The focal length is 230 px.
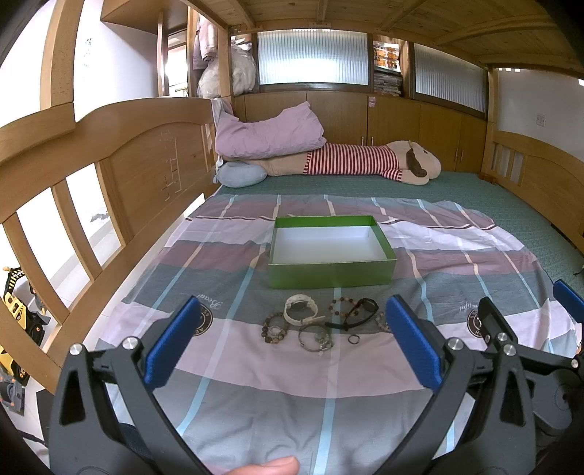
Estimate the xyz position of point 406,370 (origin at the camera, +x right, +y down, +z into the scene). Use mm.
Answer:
(191, 232, 290)

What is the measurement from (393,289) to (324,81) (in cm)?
130.0

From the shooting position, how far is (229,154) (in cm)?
98.9

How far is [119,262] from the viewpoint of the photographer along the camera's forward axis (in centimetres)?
43.7

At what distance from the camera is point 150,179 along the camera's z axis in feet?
1.852

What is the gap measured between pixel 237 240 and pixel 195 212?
30.1 centimetres

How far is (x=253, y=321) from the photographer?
406 millimetres

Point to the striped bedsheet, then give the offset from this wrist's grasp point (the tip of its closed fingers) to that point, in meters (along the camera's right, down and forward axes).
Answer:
(255,369), offset (-0.061, 0.191, 0.186)

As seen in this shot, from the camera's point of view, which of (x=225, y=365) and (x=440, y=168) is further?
(x=440, y=168)

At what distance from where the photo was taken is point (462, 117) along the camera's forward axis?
3.647 feet

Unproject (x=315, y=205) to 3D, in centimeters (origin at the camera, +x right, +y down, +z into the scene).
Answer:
(8.7, -10.1, 83.1)

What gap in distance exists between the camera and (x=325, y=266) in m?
0.442

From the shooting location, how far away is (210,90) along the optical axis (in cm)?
111.5

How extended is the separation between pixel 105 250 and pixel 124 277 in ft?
0.282

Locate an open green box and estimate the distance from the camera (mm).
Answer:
(330, 272), 452 mm

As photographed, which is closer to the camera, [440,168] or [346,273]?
[346,273]

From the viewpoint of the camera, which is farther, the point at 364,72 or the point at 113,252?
the point at 364,72

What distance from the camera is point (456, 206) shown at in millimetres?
770

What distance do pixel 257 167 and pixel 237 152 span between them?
126 millimetres
